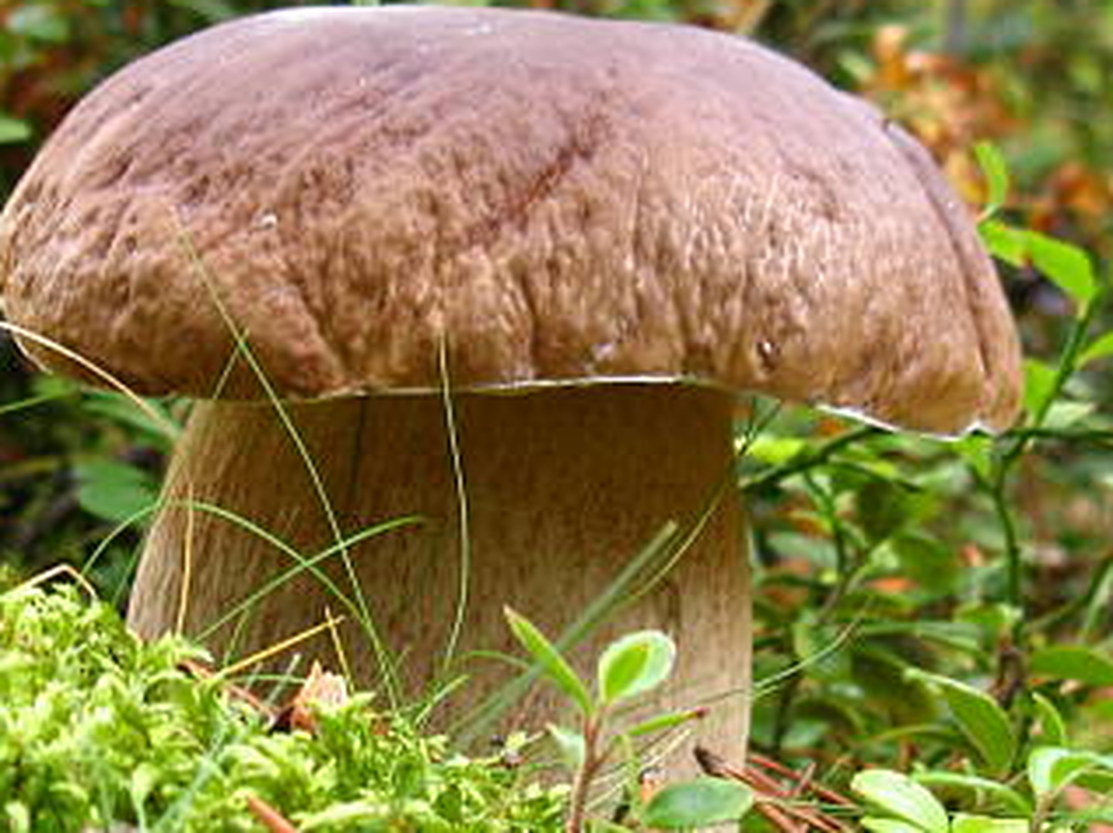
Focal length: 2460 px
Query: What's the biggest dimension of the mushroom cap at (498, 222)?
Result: 0.126 meters
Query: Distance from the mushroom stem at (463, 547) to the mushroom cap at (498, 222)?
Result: 0.056 meters
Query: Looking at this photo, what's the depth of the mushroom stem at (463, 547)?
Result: 0.347 meters
